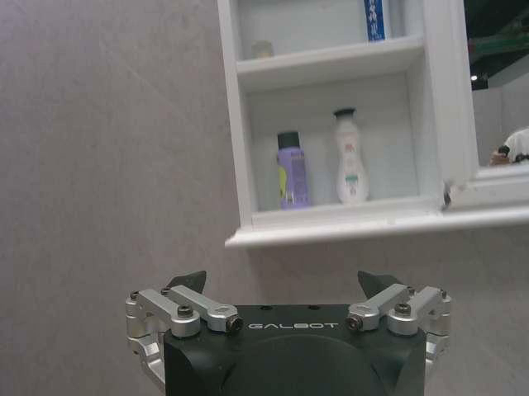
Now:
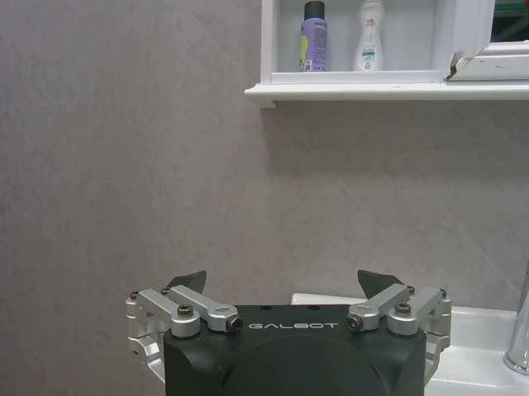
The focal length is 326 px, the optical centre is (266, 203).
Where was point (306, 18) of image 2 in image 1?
[280, 148]
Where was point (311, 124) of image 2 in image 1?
[300, 248]
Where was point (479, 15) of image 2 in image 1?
[462, 143]
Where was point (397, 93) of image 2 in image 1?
[393, 229]
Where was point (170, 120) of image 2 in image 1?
[146, 257]
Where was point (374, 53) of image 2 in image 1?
[357, 178]
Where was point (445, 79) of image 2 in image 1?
[440, 209]
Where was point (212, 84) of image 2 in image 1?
[187, 216]
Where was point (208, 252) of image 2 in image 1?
out of view
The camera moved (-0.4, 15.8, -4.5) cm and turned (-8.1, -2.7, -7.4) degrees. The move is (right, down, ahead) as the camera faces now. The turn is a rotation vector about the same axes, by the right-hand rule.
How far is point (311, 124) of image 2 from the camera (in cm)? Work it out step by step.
Match in image 1: (300, 248)
Lens distortion: small
Without the rotation = (300, 248) rotated by (8.1, 2.7, 7.4) degrees = (312, 207)
Shift in y = 207 - 124 = 83 px
Pixels from centre = 207 - 203 = 4 px
Depth = (focal length * move down - pixels from centre * move ahead) / shift = (326 * 15.8 - 4 * (-4.5)) / 83 = (5150.8 - (-18)) / 83 = 5168.8 / 83 = 62.3 cm
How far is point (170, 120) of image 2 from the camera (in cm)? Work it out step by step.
Match in image 1: (146, 257)
Lens distortion: small
Without the rotation = (146, 257) rotated by (8.1, 2.7, 7.4) degrees = (161, 196)
Shift in y = 196 - 120 = 76 px
Pixels from centre = 196 - 203 = -7 px
Depth = (focal length * move down - pixels from centre * move ahead) / shift = (326 * 15.8 - (-7) * (-4.5)) / 76 = (5150.8 - 31.5) / 76 = 5119.3 / 76 = 67.4 cm
